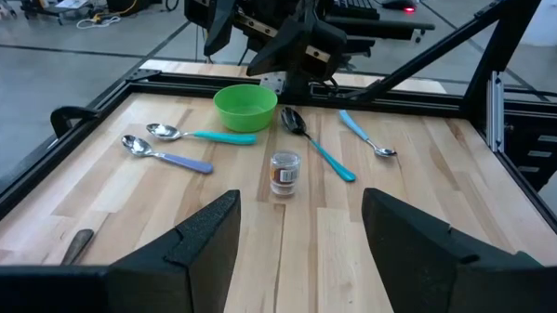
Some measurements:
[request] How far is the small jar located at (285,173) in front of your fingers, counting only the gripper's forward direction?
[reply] 271 mm
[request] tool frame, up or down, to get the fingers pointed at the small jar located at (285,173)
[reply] down
